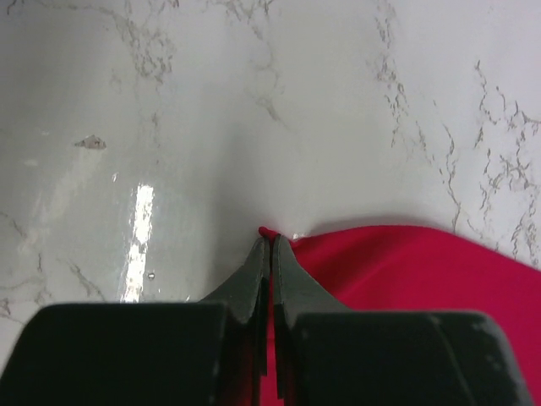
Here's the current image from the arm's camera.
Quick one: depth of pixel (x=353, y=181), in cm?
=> Around 16 centimetres.
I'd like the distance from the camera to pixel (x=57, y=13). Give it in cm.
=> It's about 12 centimetres away.
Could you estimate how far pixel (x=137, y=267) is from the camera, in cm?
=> Roughly 15 centimetres from the viewpoint.
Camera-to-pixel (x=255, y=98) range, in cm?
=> Estimated at 14 centimetres.
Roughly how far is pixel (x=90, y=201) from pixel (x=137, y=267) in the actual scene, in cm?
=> Looks like 3 centimetres.
